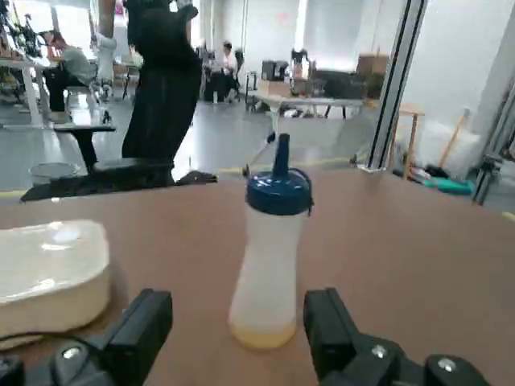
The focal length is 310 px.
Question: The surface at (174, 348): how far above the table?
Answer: Its height is 0.0 cm.

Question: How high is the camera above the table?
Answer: It's 25.8 cm up.

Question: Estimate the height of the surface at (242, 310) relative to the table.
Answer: It's 3.0 cm up.

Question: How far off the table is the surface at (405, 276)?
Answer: Its height is 0.0 cm.

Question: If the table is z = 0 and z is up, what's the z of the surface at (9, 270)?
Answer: It's 6.9 cm up.

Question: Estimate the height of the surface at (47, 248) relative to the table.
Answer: Its height is 6.8 cm.

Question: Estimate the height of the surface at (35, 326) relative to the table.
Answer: Its height is 2.6 cm.

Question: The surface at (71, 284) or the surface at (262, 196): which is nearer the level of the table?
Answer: The surface at (71, 284) is lower.

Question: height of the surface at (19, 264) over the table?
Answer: Its height is 6.9 cm.

